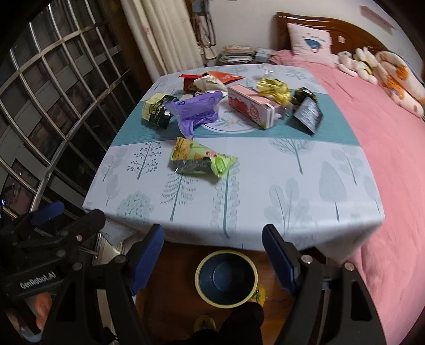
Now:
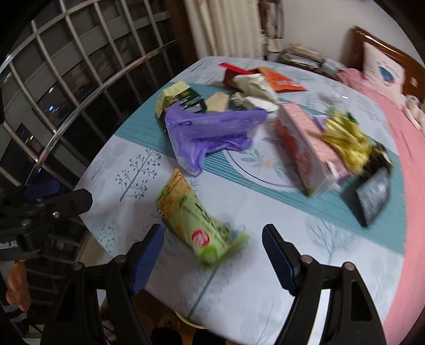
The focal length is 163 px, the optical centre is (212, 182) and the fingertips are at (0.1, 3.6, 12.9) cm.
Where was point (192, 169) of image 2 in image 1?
[188, 135]
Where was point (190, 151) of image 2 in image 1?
[184, 125]
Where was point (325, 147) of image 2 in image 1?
[262, 98]
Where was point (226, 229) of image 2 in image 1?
[223, 154]
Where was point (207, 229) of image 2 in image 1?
[213, 151]
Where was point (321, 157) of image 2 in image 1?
[261, 102]
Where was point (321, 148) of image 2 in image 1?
[259, 99]
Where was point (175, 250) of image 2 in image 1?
[194, 185]
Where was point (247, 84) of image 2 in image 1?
[204, 82]
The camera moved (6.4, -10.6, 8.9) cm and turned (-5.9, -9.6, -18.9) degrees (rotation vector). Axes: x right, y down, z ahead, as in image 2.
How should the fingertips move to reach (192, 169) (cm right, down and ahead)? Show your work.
Match in image 1: (188, 135)
Lens distortion: too large to triangulate
Depth ≈ 19.9 cm
Right of the camera = (x - centre x) * depth / focal length = (192 - 212) * 19.9 / 163 = -2.4 cm
Down from the camera = (y - centre y) * depth / focal length = (169 - 182) * 19.9 / 163 = -1.6 cm
From the fingertips = (right, down, depth) - fingertips = (-2.4, -1.6, 19.9) - (0.1, 3.6, 12.9) = (-2.5, -5.2, 7.0) cm
Between the fingers? no
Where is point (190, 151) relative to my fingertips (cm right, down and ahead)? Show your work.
Match in image 1: (184, 125)
Lens distortion: too large to triangulate
Depth ≈ 18.9 cm
Right of the camera = (x - centre x) * depth / focal length = (190 - 212) * 18.9 / 163 = -2.6 cm
Down from the camera = (y - centre y) * depth / focal length = (151 - 182) * 18.9 / 163 = -3.6 cm
From the fingertips = (right, down, depth) - fingertips = (-2.6, -3.6, 18.9) - (0.1, 3.6, 12.9) = (-2.7, -7.2, 6.0) cm
Between the fingers? no
